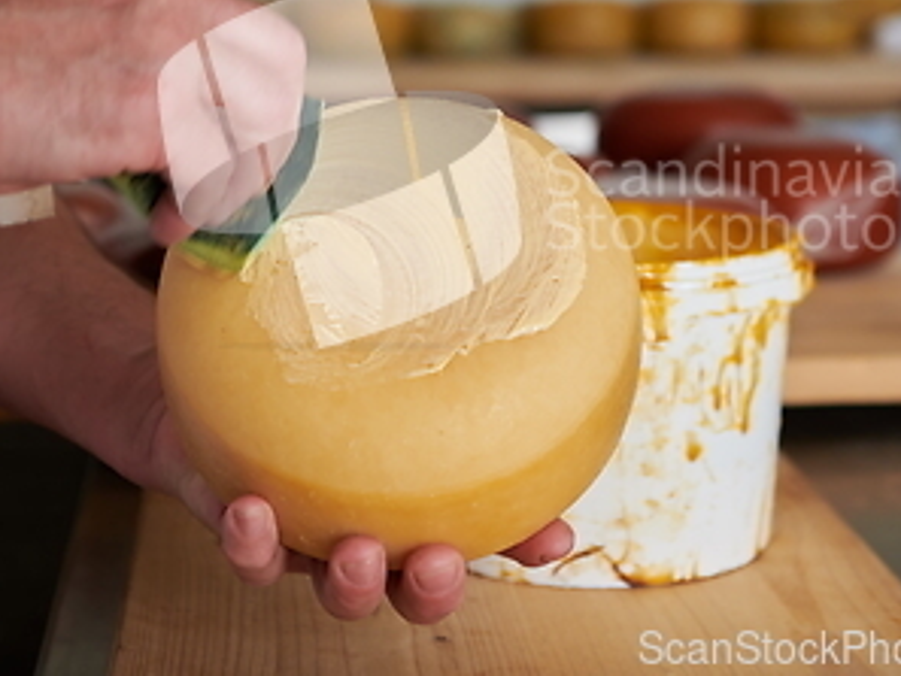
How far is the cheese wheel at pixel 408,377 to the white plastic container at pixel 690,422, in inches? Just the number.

8.4

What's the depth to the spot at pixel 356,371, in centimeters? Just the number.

70.9

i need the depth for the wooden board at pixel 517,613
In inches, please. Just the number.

33.8

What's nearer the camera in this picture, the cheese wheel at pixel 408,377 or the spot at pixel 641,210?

cheese wheel at pixel 408,377

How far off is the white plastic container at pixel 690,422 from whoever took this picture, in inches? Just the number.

35.0

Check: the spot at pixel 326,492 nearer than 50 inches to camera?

Yes.

